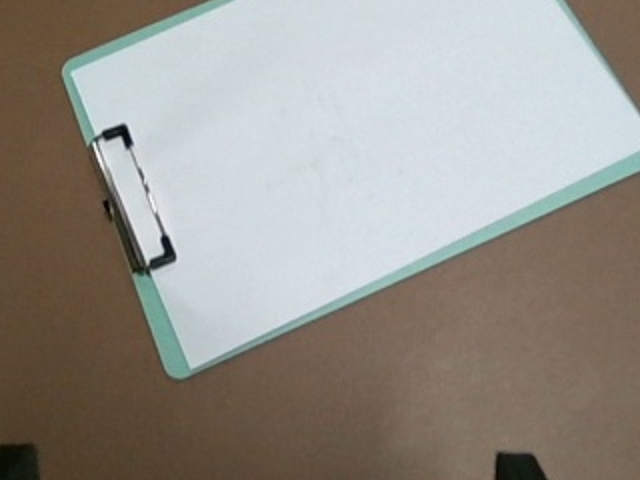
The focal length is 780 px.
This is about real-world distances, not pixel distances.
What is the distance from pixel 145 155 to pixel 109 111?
4.0 centimetres

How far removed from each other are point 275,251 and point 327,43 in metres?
0.140

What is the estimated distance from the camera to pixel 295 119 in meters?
0.468

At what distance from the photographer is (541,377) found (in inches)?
16.23

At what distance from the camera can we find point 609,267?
426 mm

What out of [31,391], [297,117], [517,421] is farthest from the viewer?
[297,117]

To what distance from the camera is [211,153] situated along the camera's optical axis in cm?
46.6

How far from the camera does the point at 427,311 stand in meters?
0.428

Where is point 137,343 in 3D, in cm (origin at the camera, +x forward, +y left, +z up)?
(43.7, 10.2, -5.7)

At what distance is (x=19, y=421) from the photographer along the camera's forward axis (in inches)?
16.89

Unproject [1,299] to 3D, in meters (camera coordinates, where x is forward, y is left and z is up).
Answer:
(0.451, 0.185, -0.034)

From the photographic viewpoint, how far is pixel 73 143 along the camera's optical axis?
47.9cm

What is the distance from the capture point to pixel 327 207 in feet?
1.474

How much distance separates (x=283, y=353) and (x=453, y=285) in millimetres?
101

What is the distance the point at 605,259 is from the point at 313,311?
0.538 feet

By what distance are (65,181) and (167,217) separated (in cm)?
7.1

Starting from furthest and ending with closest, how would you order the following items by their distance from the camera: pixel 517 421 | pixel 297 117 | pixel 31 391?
1. pixel 297 117
2. pixel 31 391
3. pixel 517 421

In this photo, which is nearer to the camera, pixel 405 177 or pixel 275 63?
pixel 405 177

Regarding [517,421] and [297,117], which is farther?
[297,117]

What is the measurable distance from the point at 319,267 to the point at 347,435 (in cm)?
9.2

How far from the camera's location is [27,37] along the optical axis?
506 mm

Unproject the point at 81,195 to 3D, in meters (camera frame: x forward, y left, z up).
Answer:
(0.467, 0.144, 0.028)

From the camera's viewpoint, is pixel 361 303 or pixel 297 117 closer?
pixel 361 303
